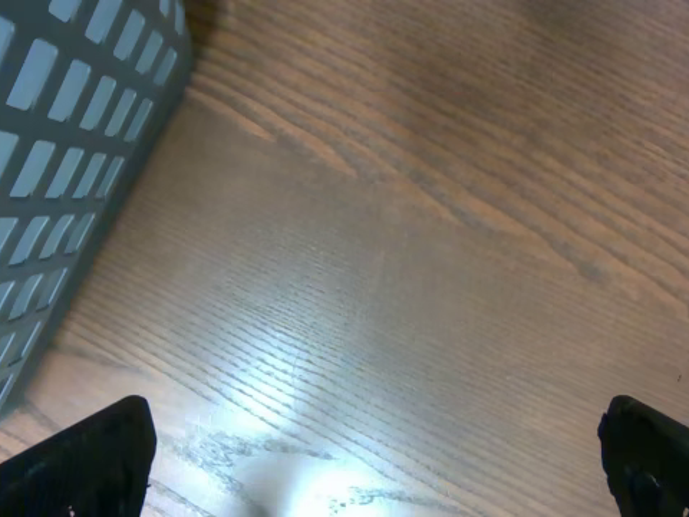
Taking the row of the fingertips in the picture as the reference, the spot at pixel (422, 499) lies below it.
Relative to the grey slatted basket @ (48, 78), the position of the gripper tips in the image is lower.
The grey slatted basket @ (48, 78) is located 180 millimetres from the end effector's fingertips.
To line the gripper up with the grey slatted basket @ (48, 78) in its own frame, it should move 124 millimetres left and 57 millimetres up.
